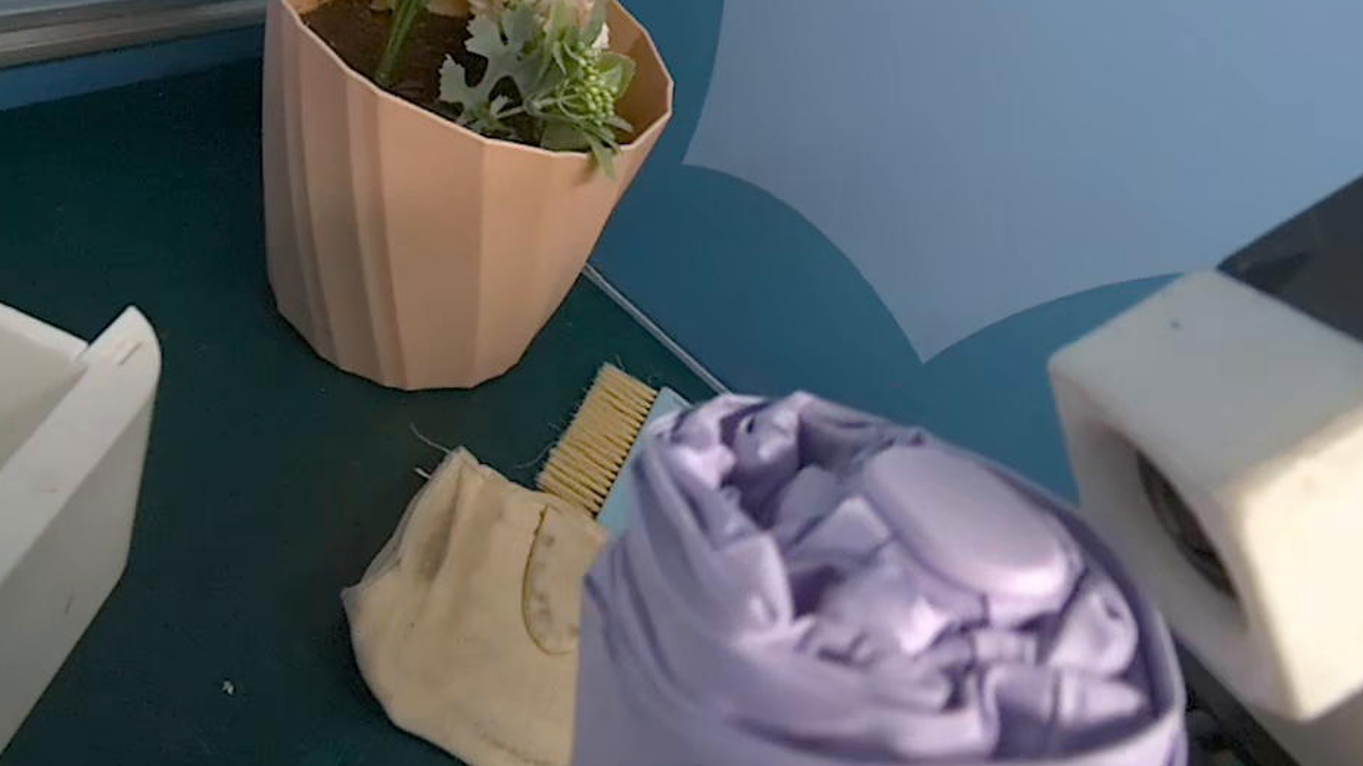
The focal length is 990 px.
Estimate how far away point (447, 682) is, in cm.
44.0
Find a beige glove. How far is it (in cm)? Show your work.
Position in the image: (478, 622)
Edges: (432, 742), (554, 497)
Span in the image = sqrt((554 - 432)^2 + (742 - 497)^2) = 274 px
True span: about 12.5 cm
Distance from the camera = focal length * true span / span in the image = 990 * 12.5 / 274 = 45.2 cm
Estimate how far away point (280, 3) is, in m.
0.428
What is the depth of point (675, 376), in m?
0.644
